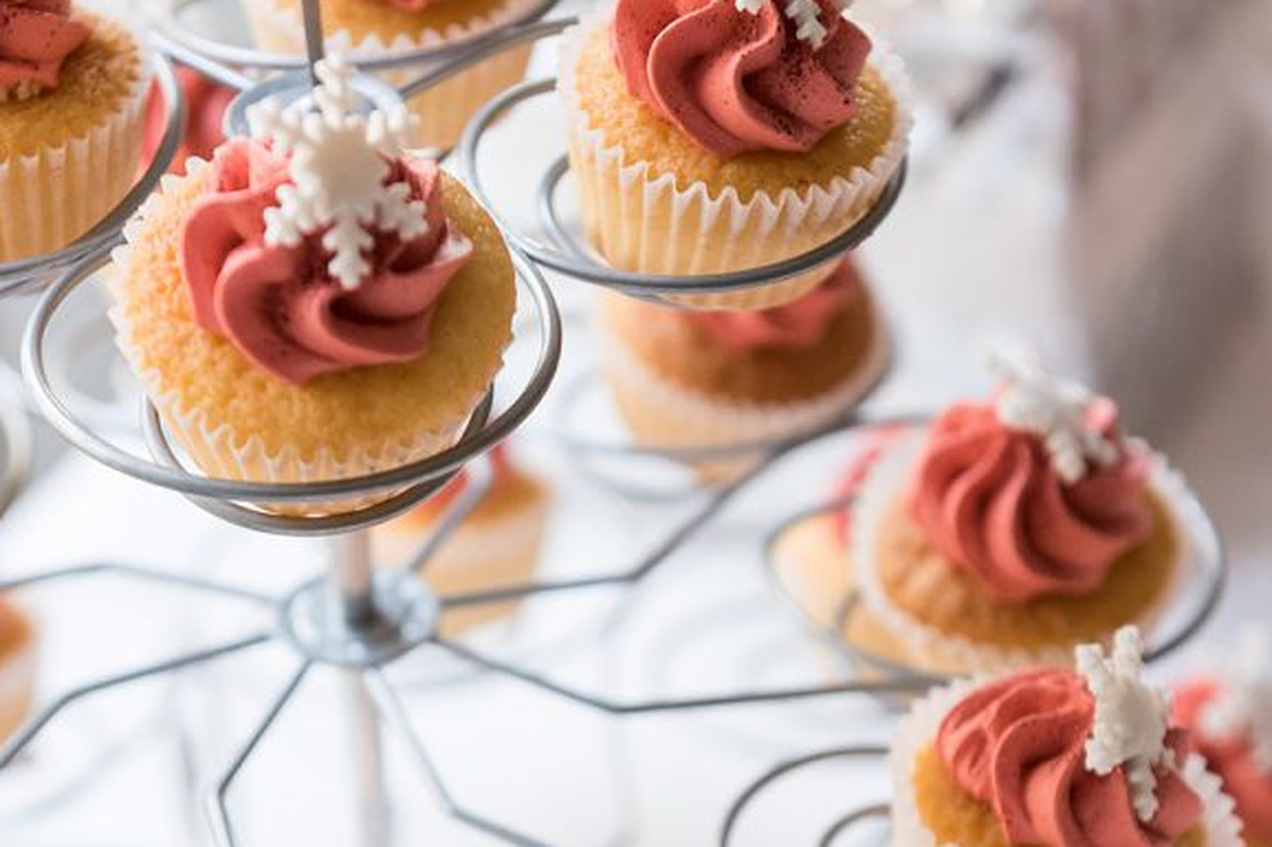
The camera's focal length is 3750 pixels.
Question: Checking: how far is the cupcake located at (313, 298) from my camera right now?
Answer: Approximately 22.4 inches

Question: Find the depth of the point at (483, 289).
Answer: Approximately 23.5 inches

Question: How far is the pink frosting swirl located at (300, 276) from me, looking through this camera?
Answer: Approximately 22.5 inches

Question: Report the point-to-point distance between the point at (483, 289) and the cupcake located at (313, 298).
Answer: Approximately 1.5 inches

